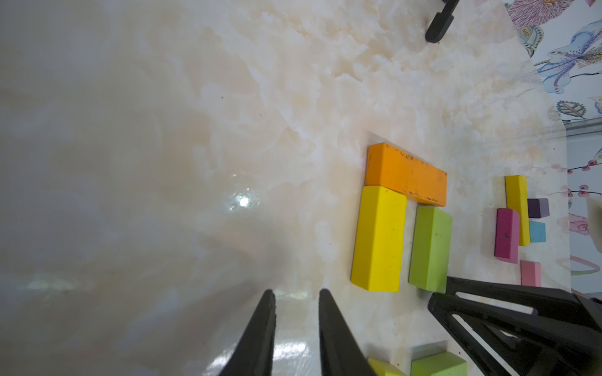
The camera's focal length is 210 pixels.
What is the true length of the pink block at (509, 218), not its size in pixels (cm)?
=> 6.2 centimeters
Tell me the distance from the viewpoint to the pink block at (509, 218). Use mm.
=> 266 millimeters
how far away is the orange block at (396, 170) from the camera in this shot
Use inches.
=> 5.7 inches
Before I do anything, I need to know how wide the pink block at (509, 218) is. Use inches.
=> 1.0 inches
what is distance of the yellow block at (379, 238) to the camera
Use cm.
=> 13.1 centimeters
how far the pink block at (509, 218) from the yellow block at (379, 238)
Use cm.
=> 25.5 centimeters
